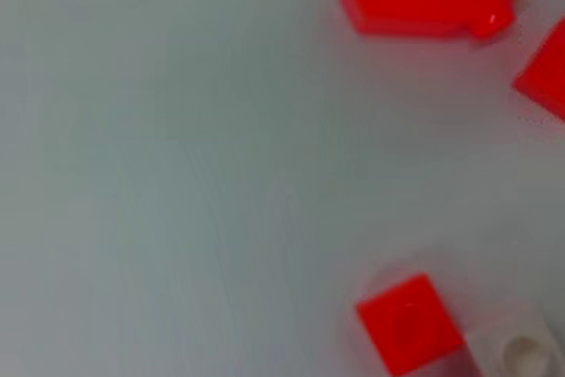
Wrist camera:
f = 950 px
What does the small red block measure across, in centimeters?
Answer: 1.6cm
Camera distance of the small red block, in centimeters?
Answer: 18.7cm
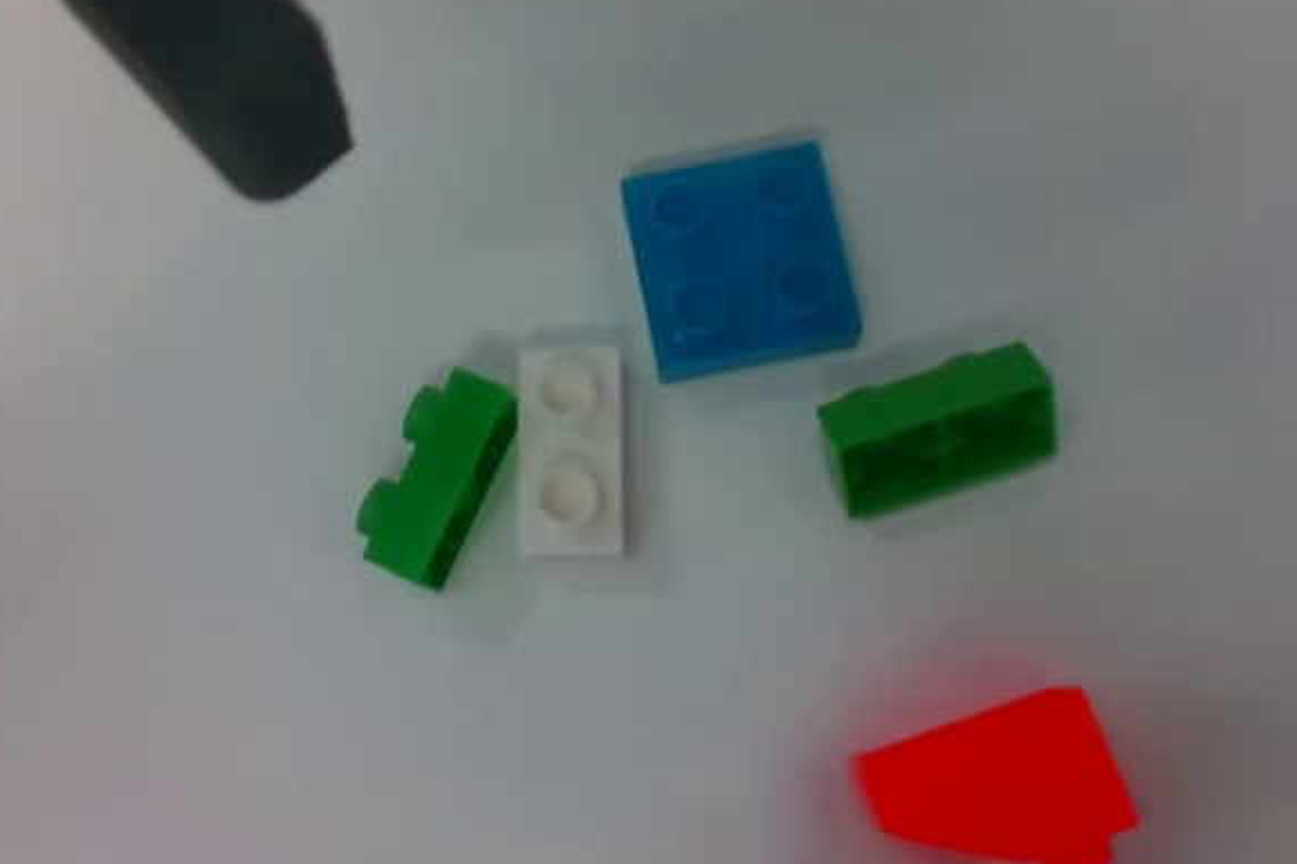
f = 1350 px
What does the blue plate measure across, in centimeters?
Answer: 3.1cm
Camera distance of the red block, in centimeters?
Answer: 18.1cm
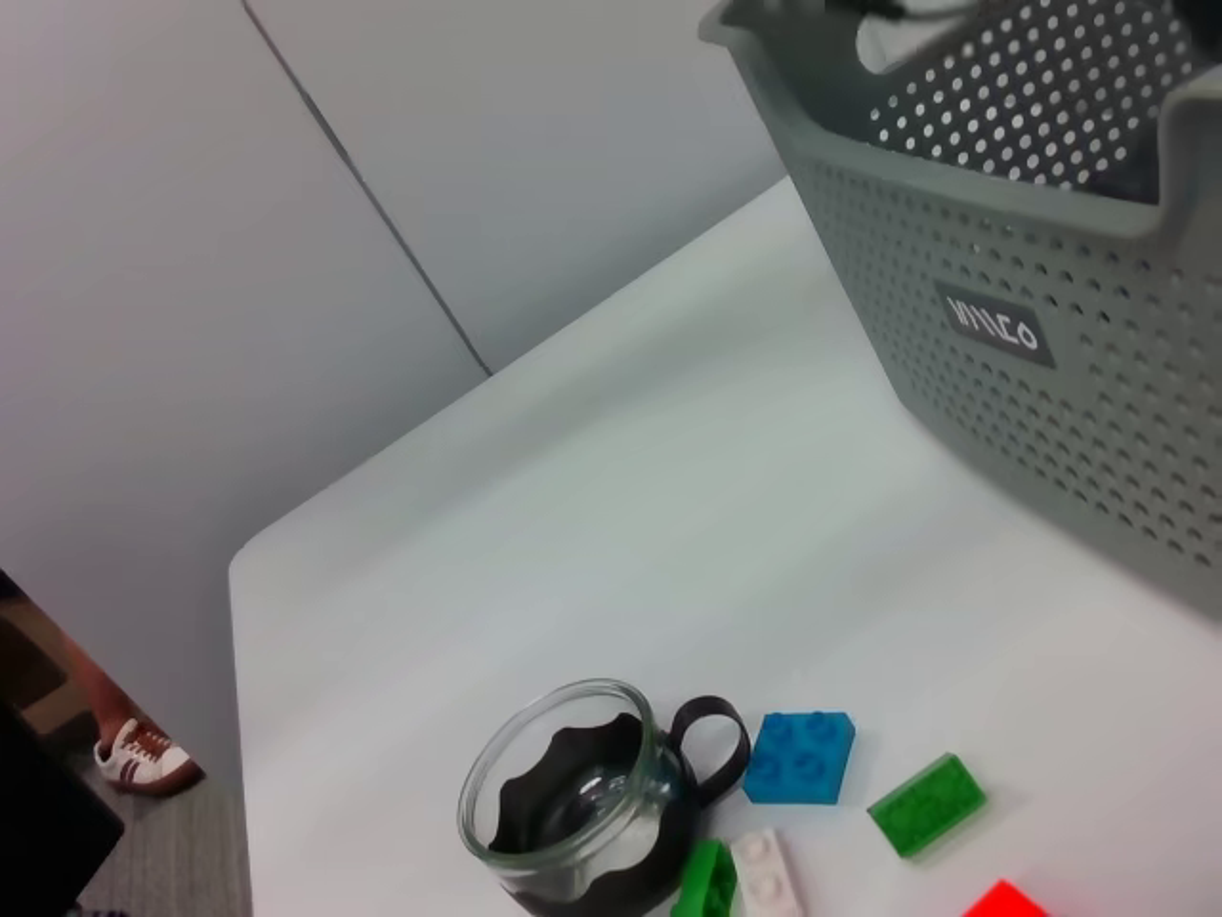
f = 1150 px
What does the blue block seen at [800, 757] measure across, in centimeters?
Answer: 3.3cm
Camera distance of the green block seen at [930, 801], in centimeters?
Answer: 34.9cm
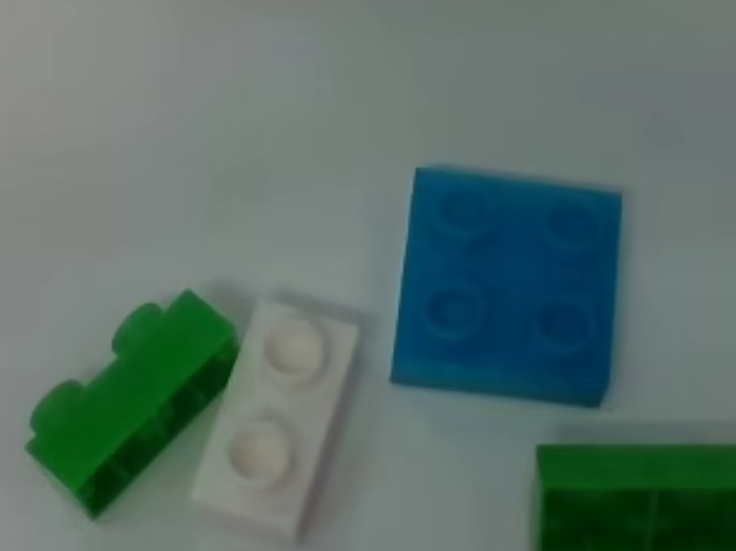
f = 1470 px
Camera distance of the blue block, in centimeters?
Answer: 21.4cm
